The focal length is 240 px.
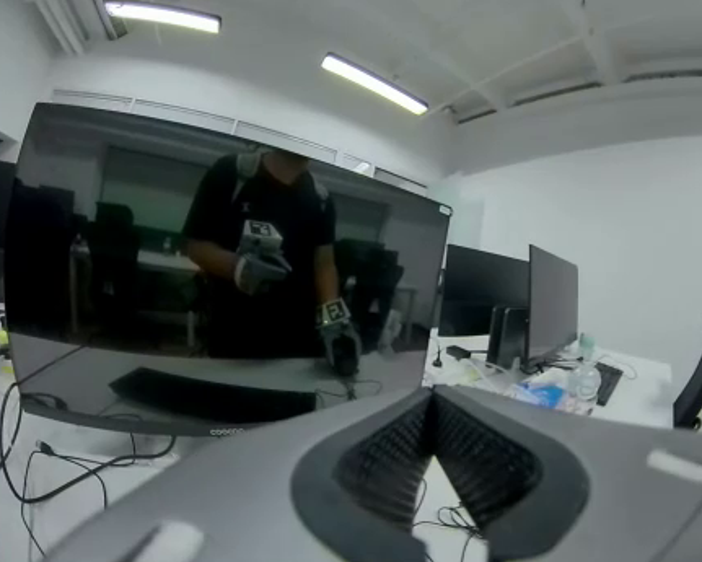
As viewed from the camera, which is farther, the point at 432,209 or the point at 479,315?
the point at 479,315

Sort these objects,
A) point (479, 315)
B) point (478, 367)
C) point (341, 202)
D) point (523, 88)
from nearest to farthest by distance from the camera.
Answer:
point (341, 202)
point (478, 367)
point (479, 315)
point (523, 88)

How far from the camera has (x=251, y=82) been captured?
2.178 metres

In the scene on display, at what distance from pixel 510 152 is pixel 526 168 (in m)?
0.369

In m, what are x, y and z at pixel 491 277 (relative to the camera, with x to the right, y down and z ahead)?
(0.592, -0.010, 0.928)

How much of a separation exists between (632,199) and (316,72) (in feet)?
11.302

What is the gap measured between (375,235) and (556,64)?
122.00 inches

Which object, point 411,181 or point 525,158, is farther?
point 411,181

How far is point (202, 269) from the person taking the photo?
259 mm

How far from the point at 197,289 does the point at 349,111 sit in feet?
10.120

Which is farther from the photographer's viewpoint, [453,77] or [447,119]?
[447,119]

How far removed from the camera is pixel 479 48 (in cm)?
165.1

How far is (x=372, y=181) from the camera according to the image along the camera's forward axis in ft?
1.042

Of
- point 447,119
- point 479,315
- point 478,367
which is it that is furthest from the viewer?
point 447,119

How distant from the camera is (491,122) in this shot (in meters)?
2.512

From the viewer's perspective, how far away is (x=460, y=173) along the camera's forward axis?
101.77 inches

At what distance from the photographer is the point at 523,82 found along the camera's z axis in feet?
6.041

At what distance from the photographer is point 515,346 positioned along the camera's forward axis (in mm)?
739

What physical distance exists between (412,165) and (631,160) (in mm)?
2513

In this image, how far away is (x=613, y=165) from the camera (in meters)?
1.176

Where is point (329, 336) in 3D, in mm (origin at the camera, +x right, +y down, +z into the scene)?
(-29, 72, 326)

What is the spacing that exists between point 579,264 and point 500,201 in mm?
1160

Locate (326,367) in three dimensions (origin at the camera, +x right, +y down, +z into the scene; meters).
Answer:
(-0.035, 0.115, 0.329)
